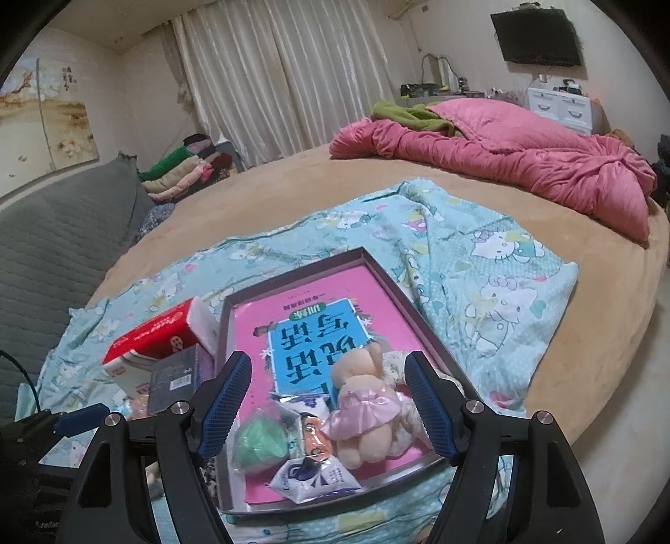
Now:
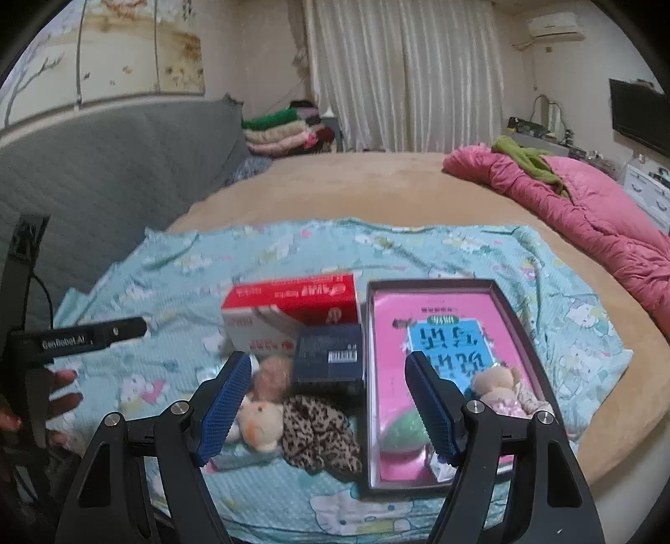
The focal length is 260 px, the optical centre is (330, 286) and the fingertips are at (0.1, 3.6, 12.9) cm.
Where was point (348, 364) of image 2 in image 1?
[183, 389]
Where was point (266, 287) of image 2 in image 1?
[131, 334]
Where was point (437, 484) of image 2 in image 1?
[308, 505]
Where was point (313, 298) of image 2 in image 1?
[158, 332]
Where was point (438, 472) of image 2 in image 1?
[289, 492]
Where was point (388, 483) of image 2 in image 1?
[255, 506]
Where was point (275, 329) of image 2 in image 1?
[144, 370]
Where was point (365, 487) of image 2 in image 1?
[229, 512]
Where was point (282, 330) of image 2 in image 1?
[148, 370]
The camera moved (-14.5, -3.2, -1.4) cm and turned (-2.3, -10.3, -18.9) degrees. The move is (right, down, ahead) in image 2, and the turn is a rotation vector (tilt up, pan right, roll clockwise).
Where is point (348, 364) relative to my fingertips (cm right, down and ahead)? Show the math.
Match in image 1: (183, 389)
Lens distortion: too large to triangulate
Estimated depth ≈ 25.2 cm
Right of the camera ≈ 1.8 cm
Down from the camera ≈ 7.9 cm
From the fingertips = (right, down, depth) - fingertips = (1.8, 7.9, 25.2) - (0.1, 3.6, 12.9) = (1.7, 4.3, 12.3) cm
Between the fingers? no
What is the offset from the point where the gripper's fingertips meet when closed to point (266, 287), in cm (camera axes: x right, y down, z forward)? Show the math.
Match in image 1: (131, 334)
Lens distortion: too large to triangulate
Estimated depth ≈ 34.5 cm
Right of the camera ≈ -8.7 cm
Down from the camera ≈ 0.1 cm
From the fingertips = (right, down, depth) - fingertips = (-8.7, 0.1, 34.5) - (0.1, 3.6, 12.9) = (-8.8, -3.5, 21.6) cm
Between the fingers? no
